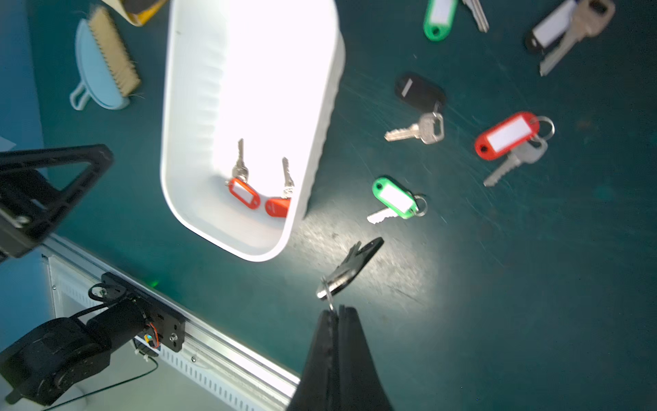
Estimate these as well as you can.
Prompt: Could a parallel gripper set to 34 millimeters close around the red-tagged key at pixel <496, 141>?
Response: Yes.

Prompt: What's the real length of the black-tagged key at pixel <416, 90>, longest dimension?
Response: 49 millimeters.

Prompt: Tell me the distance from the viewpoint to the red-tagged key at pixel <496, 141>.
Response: 200 millimeters.

